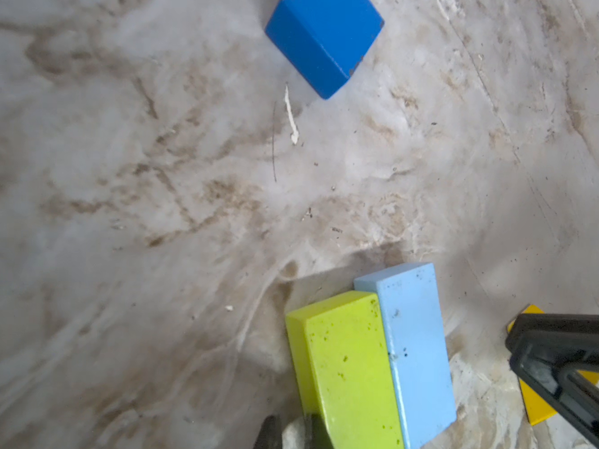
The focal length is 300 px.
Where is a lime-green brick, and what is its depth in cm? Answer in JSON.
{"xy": [336, 328], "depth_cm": 9.6}
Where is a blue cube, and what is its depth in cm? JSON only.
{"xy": [324, 24], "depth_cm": 9.6}
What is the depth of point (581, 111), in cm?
20.7
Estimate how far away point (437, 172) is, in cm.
14.1
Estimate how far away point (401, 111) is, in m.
0.131
